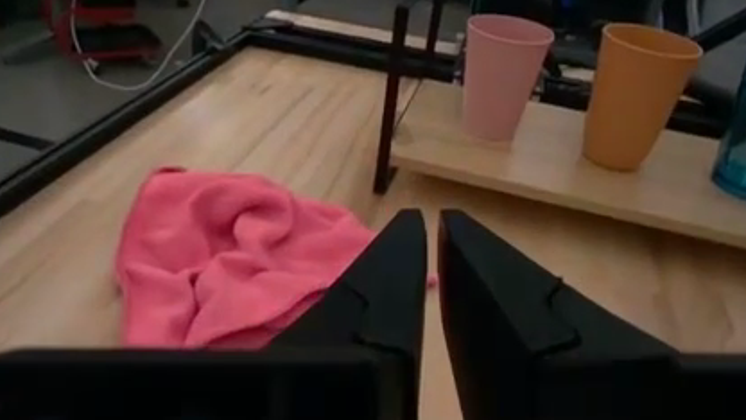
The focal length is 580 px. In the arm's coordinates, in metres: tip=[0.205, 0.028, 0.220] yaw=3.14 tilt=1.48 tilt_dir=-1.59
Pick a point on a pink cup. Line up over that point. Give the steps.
Pink cup: pixel (506, 74)
Spot straight below the gripper: below the image
Offset right in the image ≈ 0.114 m
Offset up in the image ≈ 0.420 m
Image right, in the arm's axes = (cos(yaw), sin(yaw)) = (cos(3.14), sin(3.14)) = (-1.000, 0.002)
Image up, in the arm's axes = (-sin(yaw), cos(yaw)) = (-0.002, -1.000)
Move = offset right × image right + offset up × image up = 0.114 × (-1.000, 0.002) + 0.420 × (-0.002, -1.000) = (-0.115, -0.420) m
Target = tip + move = (0.205, 0.028) + (-0.115, -0.420) = (0.090, -0.392) m
Distance to move = √((-0.115)² + (-0.420)²) = 0.435 m
Lined up already (within 0.02 m)? 0.435 ≥ 0.02, so no
